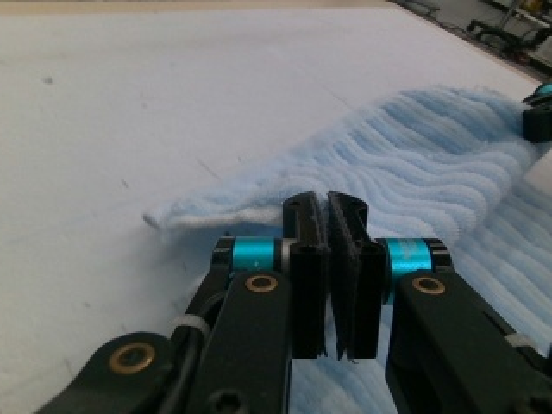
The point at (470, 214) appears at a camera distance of 7.8 inches.
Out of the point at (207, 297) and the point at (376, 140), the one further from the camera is the point at (376, 140).
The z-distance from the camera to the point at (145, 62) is 10.6 inches.
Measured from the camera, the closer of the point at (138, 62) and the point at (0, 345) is the point at (0, 345).
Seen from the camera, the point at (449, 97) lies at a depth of 9.5 inches.
